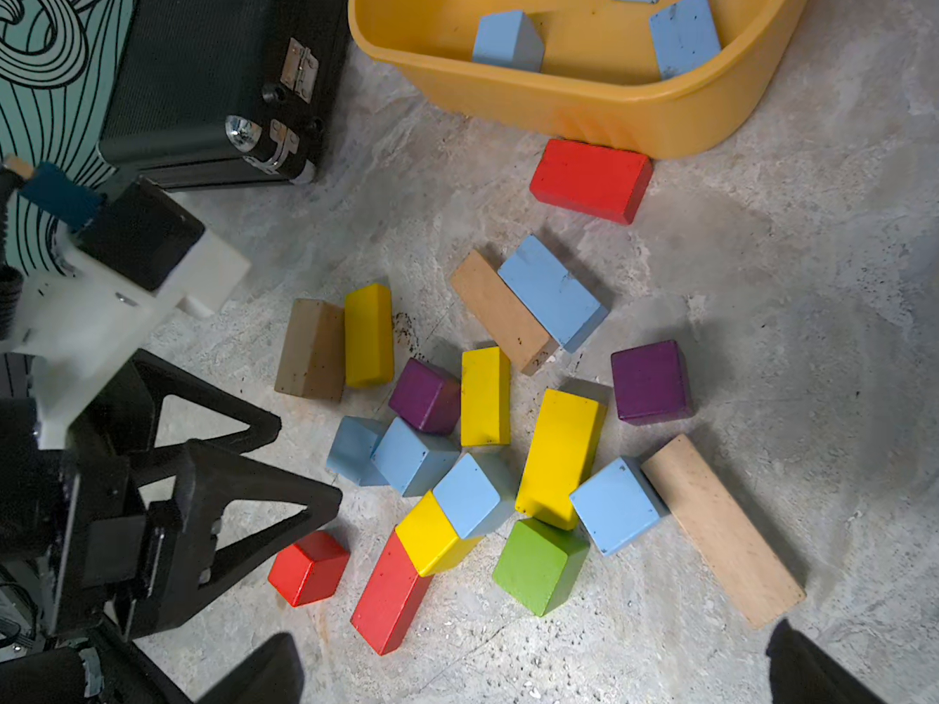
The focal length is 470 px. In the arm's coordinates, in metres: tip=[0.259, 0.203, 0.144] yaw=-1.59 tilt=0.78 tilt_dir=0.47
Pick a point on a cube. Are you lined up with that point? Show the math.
Cube: at (542, 559)
Spot straight below the gripper: (653, 568)
Gap right in the image ≈ -0.044 m
Gap up in the image ≈ 0.004 m
Image right, in the arm's axes = (cos(yaw), sin(yaw)) = (cos(-1.59), sin(-1.59)) = (-0.019, -1.000)
Image up, in the arm's axes = (-sin(yaw), cos(yaw)) = (1.000, -0.019)
Move = gap right * image right + gap up * image up = -0.044 * (-0.019, -1.000) + 0.004 * (1.000, -0.019) = (0.005, 0.044) m
New position = tip + move = (0.259, 0.203) + (0.005, 0.044) = (0.264, 0.247) m
Distance to move = sqrt(0.005^2 + 0.044^2) = 0.044 m
Lined up (within 0.02 m)? 0.044 >= 0.02, so no
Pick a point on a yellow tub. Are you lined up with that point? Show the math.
Yellow tub: at (598, 97)
Spot straight below the gripper: (653, 568)
Gap right in the image ≈ -0.002 m
Gap up in the image ≈ 0.180 m
Image right, in the arm's axes = (cos(yaw), sin(yaw)) = (cos(-1.59), sin(-1.59)) = (-0.019, -1.000)
Image up, in the arm's axes = (-sin(yaw), cos(yaw)) = (1.000, -0.019)
Move = gap right * image right + gap up * image up = -0.002 * (-0.019, -1.000) + 0.180 * (1.000, -0.019) = (0.180, -0.001) m
New position = tip + move = (0.259, 0.203) + (0.180, -0.001) = (0.439, 0.202) m
Distance to move = sqrt(0.180^2 + (-0.001)^2) = 0.180 m
Lined up (within 0.02 m)? 0.180 >= 0.02, so no
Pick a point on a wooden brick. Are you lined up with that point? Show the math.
Wooden brick: at (762, 589)
Spot straight below the gripper: (653, 568)
Gap right in the image ≈ 0.044 m
Gap up in the image ≈ -0.002 m
Image right, in the arm's axes = (cos(yaw), sin(yaw)) = (cos(-1.59), sin(-1.59)) = (-0.019, -1.000)
Image up, in the arm's axes = (-sin(yaw), cos(yaw)) = (1.000, -0.019)
Move = gap right * image right + gap up * image up = 0.044 * (-0.019, -1.000) + (-0.002) * (1.000, -0.019) = (-0.003, -0.044) m
New position = tip + move = (0.259, 0.203) + (-0.003, -0.044) = (0.256, 0.159) m
Distance to move = sqrt((-0.003)^2 + (-0.044)^2) = 0.044 m
Lined up (within 0.02 m)? 0.044 >= 0.02, so no
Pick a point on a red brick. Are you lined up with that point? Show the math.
Red brick: at (589, 178)
Spot straight below the gripper: (653, 568)
Gap right in the image ≈ -0.023 m
Gap up in the image ≈ 0.184 m
Image right, in the arm's axes = (cos(yaw), sin(yaw)) = (cos(-1.59), sin(-1.59)) = (-0.019, -1.000)
Image up, in the arm's axes = (-sin(yaw), cos(yaw)) = (1.000, -0.019)
Move = gap right * image right + gap up * image up = -0.023 * (-0.019, -1.000) + 0.184 * (1.000, -0.019) = (0.184, 0.020) m
New position = tip + move = (0.259, 0.203) + (0.184, 0.020) = (0.443, 0.223) m
Distance to move = sqrt(0.184^2 + 0.020^2) = 0.185 m
Lined up (within 0.02 m)? 0.185 >= 0.02, so no
